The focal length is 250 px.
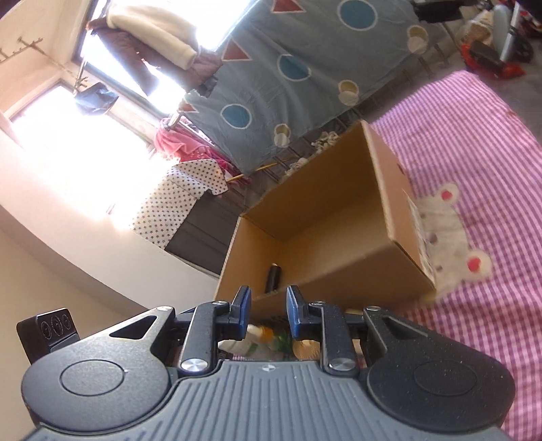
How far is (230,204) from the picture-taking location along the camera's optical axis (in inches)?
58.79

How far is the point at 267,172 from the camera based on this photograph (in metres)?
1.961

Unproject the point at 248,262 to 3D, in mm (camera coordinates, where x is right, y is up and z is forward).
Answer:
(-37, -56, 458)

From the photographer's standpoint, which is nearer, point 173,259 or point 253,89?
point 173,259

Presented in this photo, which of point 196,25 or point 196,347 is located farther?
point 196,25

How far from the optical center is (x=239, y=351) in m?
0.315

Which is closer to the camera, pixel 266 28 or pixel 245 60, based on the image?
pixel 266 28

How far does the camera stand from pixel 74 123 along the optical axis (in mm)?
1453

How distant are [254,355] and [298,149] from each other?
5.393 ft

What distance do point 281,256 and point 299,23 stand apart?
129.0cm

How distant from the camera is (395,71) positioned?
3.588ft

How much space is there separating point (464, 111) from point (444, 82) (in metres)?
0.108

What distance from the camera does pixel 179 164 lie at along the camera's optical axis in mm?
1345

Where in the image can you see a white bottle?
(249, 339)

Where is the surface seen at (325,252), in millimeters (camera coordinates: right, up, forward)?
(88, -34, 390)

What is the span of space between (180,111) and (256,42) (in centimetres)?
77.1

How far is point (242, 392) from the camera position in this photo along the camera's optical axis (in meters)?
0.047

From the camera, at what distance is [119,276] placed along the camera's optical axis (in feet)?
2.912
